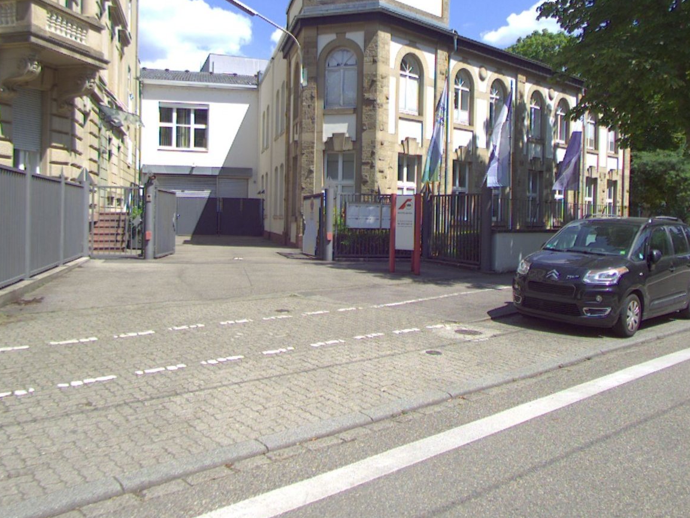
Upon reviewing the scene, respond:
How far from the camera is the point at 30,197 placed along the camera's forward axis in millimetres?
9942

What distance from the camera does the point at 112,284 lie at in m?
10.4

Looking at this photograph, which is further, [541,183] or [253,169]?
[253,169]

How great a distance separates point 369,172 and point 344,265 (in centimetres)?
613

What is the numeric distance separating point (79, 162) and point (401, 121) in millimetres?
10743

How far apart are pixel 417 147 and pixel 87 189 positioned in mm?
11235

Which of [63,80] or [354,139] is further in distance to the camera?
[354,139]

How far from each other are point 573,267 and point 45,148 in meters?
11.9

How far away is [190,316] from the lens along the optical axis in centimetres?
793

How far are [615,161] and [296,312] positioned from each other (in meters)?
28.8

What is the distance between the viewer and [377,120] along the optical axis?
19.9m

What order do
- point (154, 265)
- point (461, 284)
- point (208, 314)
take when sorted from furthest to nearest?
1. point (154, 265)
2. point (461, 284)
3. point (208, 314)

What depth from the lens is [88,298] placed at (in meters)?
8.91

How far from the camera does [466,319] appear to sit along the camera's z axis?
898cm

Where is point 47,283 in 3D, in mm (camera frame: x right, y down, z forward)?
(-5251, 409, 10321)

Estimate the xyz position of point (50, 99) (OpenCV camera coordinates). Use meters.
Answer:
(-7.01, -3.64, 13.68)

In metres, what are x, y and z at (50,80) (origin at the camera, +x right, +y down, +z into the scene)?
(-7.00, -4.06, 13.64)

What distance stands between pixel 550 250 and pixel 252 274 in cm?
601

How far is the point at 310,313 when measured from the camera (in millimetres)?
8682

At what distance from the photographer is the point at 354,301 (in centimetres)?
1000

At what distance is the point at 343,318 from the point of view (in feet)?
27.8

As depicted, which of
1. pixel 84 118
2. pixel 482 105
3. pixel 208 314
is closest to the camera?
pixel 208 314

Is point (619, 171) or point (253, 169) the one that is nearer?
point (619, 171)
